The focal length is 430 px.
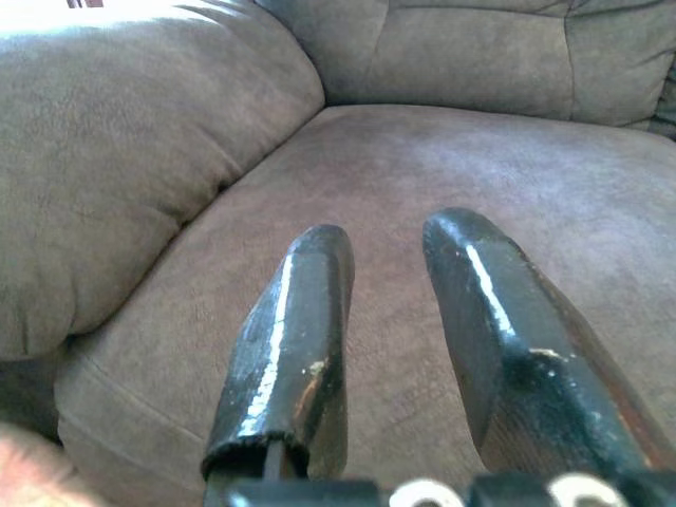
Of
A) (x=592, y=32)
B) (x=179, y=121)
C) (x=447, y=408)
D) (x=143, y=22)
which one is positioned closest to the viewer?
(x=447, y=408)

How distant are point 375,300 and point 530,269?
207 millimetres

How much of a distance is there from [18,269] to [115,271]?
5.4 centimetres

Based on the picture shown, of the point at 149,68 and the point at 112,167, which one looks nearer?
the point at 112,167

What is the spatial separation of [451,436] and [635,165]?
13.21 inches

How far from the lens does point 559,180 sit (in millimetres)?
369

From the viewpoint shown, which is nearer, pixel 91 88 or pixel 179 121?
pixel 91 88

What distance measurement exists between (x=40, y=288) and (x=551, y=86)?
57.8 cm

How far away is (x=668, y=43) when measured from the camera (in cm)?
51.7

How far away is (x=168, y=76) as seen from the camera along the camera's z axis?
0.372 metres

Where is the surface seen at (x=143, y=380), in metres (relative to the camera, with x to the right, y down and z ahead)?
(-0.124, 0.086, 0.267)

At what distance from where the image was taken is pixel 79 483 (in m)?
0.340

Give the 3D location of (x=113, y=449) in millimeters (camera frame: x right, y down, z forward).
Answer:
(-146, 132, 272)

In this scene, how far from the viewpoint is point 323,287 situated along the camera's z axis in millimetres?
66

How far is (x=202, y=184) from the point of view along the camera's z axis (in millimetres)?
361

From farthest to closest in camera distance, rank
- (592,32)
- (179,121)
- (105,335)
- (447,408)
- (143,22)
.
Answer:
(592,32), (143,22), (179,121), (105,335), (447,408)

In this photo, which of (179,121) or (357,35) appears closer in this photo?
(179,121)

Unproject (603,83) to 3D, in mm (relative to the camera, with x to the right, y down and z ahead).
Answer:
(333, -203, 530)

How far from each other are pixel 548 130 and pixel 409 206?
0.812 ft

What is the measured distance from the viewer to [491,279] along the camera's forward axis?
0.215 ft

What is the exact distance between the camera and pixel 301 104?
21.50 inches

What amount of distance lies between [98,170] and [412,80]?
422mm

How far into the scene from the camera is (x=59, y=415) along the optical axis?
0.285 metres
